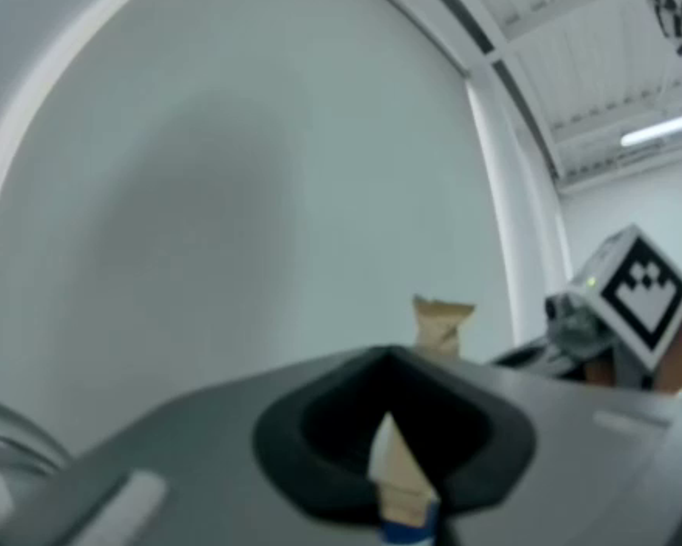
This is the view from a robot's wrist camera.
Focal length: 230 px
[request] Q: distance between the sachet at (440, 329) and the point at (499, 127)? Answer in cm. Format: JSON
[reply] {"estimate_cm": 141.7}
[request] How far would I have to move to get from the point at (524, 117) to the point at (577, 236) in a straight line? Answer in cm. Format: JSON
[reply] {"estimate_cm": 224.9}
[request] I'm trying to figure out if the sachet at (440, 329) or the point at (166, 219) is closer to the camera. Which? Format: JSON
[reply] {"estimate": "sachet at (440, 329)"}
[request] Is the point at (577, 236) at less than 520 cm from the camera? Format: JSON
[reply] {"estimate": true}
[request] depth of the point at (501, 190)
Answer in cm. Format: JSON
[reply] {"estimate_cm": 98.1}
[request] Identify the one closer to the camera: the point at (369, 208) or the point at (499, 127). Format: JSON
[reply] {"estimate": "point at (369, 208)"}
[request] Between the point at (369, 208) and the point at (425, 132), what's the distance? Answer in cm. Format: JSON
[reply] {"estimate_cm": 44.1}
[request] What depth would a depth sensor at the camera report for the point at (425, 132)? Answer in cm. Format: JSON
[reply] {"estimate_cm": 65.4}
